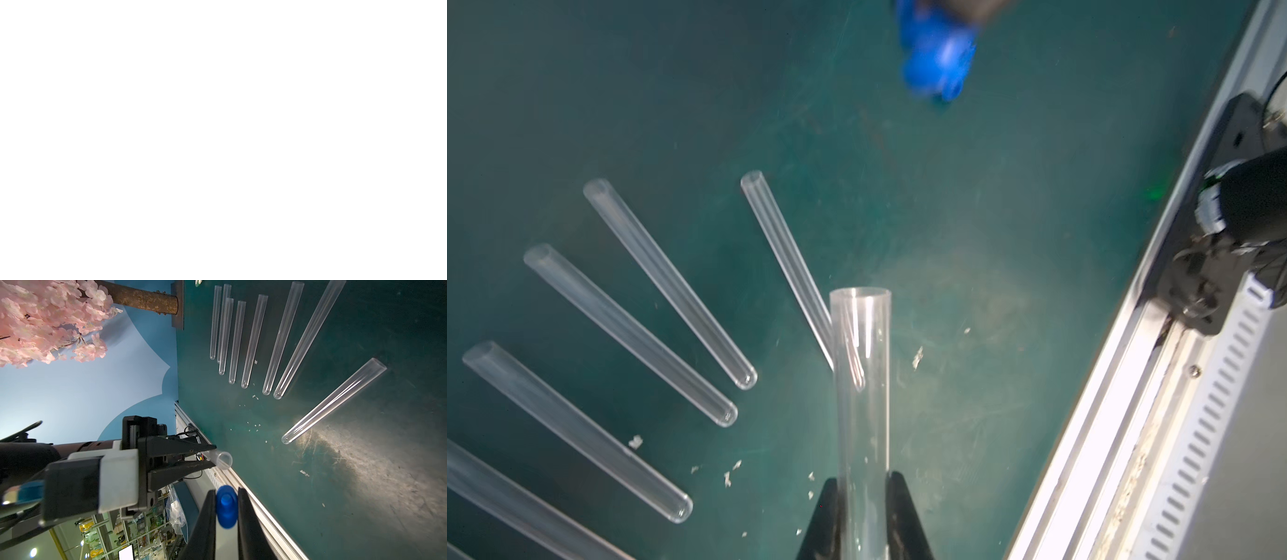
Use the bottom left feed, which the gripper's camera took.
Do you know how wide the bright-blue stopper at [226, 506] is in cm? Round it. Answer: 1
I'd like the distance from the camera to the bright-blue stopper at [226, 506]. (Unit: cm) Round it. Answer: 8
